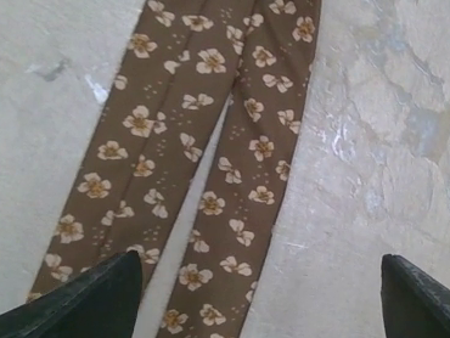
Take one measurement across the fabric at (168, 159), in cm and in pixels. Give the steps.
Physical size ≈ 8.4 cm
Endpoints: (95, 131), (280, 203)
Apparent size = √((280 - 95)² + (203 - 131)²) = 199 px
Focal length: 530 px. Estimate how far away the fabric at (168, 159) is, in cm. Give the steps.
Depth = focal length × physical size / apparent size = 530 × 8.4 / 199 = 22.4 cm
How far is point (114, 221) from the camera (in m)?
0.21
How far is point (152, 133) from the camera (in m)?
0.22
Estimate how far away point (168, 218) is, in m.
0.22
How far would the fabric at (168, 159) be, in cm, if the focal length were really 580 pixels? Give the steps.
Depth = focal length × physical size / apparent size = 580 × 8.4 / 199 = 24.5 cm
